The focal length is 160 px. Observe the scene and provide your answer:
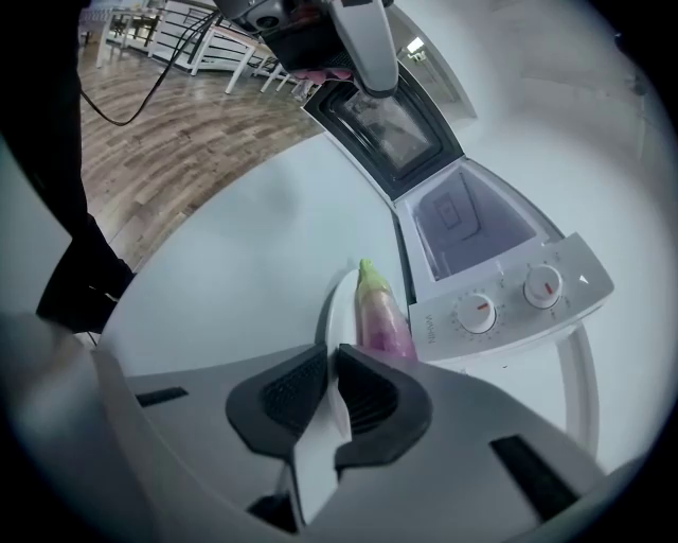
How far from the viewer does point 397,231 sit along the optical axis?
0.39m

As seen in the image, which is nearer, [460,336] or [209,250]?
[209,250]

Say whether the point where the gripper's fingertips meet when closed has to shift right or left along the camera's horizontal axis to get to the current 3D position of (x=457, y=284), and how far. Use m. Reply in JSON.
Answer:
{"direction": "right", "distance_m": 0.184}

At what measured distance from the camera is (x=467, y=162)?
0.28 m

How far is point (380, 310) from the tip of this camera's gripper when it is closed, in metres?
0.05

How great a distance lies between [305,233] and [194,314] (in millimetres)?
111

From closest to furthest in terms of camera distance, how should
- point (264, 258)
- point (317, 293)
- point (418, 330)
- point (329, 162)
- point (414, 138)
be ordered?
point (264, 258), point (317, 293), point (418, 330), point (329, 162), point (414, 138)

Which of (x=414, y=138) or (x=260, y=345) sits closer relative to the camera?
(x=260, y=345)

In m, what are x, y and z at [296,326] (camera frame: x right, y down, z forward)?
(-0.027, 0.041, 0.106)

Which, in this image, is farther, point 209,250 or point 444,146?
point 444,146

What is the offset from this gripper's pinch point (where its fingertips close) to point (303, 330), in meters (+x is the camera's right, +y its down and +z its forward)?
(-0.016, -0.008, 0.002)

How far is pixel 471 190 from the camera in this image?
328 mm

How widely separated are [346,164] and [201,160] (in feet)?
3.87

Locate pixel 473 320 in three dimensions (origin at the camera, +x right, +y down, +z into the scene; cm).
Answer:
(13.7, 5.4, 12.7)

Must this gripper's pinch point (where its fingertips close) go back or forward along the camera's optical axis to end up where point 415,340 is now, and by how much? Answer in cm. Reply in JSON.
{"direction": "forward", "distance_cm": 7.1}

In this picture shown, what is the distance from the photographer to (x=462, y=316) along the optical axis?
139 mm

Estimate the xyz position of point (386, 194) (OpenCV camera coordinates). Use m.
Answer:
(0.145, -0.208, 0.426)

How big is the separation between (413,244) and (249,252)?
30.6cm

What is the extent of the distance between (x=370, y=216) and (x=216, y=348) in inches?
11.79

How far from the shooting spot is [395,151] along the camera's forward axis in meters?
0.35

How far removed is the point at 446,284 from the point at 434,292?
0.02 m

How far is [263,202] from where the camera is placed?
0.418 feet

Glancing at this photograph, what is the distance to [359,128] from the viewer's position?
0.32 m

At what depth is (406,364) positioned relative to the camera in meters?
0.07

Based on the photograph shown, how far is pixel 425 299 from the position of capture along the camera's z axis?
0.23 meters

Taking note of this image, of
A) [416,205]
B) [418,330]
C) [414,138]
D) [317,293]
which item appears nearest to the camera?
[317,293]

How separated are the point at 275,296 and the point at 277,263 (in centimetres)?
2.5
